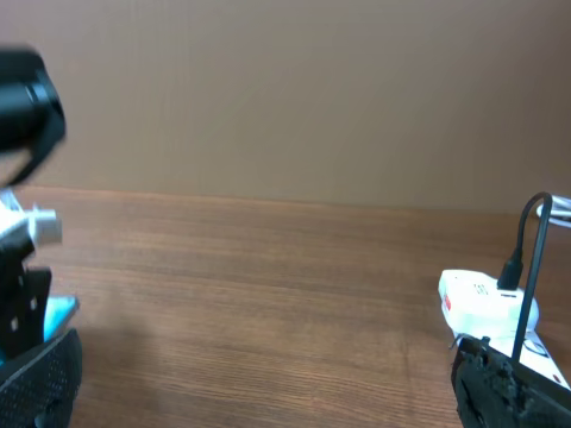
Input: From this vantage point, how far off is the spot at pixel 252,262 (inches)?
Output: 18.7
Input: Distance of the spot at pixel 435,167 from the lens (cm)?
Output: 59.7
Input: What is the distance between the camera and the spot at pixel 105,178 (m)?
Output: 0.666
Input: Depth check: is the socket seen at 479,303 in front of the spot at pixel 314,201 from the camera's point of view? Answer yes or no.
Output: Yes
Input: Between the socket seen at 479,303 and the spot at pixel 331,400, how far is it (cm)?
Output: 14.6
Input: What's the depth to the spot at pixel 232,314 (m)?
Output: 0.387
